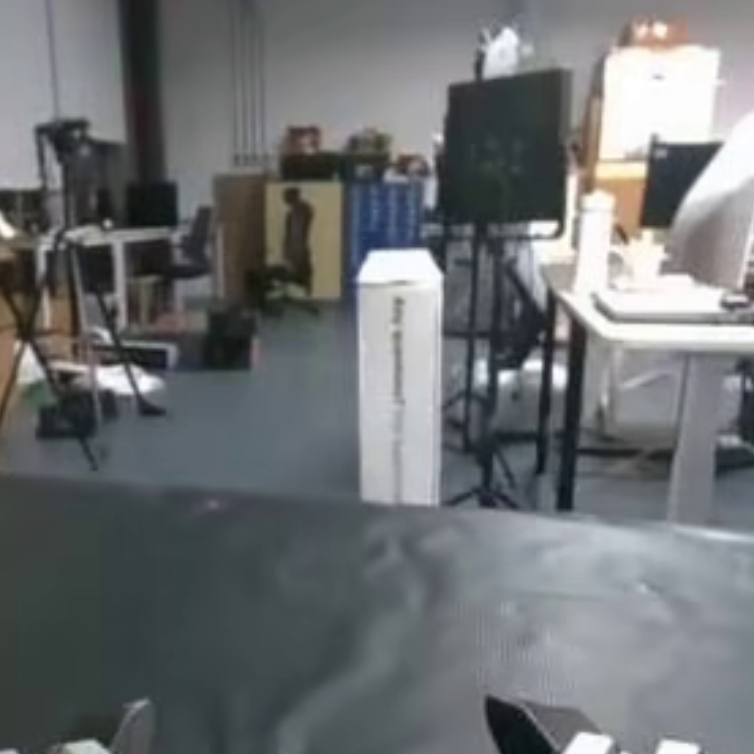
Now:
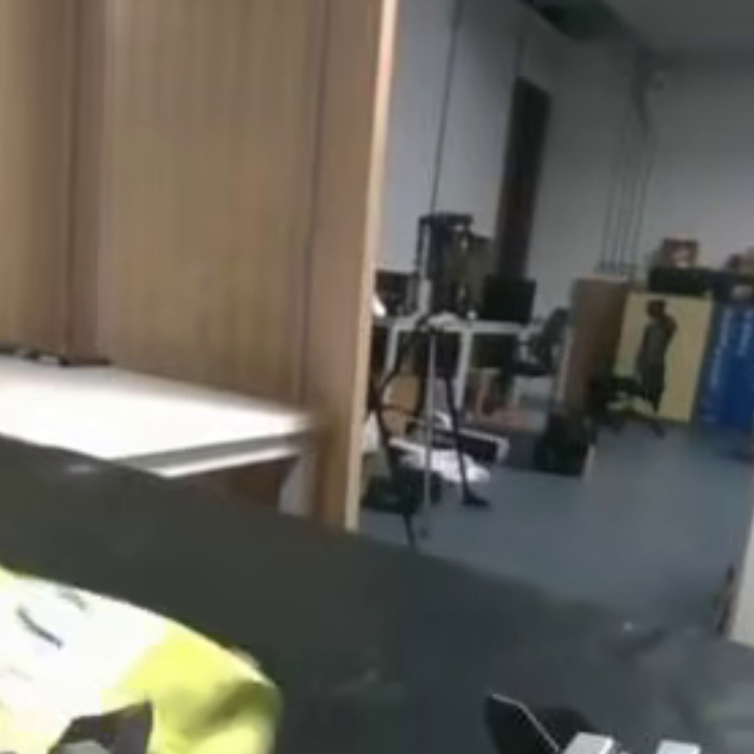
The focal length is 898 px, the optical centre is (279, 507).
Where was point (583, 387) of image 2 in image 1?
[241, 281]
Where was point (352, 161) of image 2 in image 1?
out of view
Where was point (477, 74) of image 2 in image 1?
out of view
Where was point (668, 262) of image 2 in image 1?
[295, 150]
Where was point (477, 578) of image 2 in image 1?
[70, 489]
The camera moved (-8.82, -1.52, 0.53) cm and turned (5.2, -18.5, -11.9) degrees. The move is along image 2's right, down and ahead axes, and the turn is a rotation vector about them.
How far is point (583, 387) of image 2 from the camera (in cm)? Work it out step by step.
Match in image 1: (241, 281)
Lens distortion: small
With the camera's turn undone = (241, 281) rotated by (-5.2, 18.5, 11.9) degrees = (575, 385)
Parallax in x = 575 − 583 = -8 px, too small to triangulate
Depth ≈ 701.2 cm
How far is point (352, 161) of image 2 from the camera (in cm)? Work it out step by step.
Match in image 1: out of view, so can't triangulate
Depth ≈ 134.8 cm
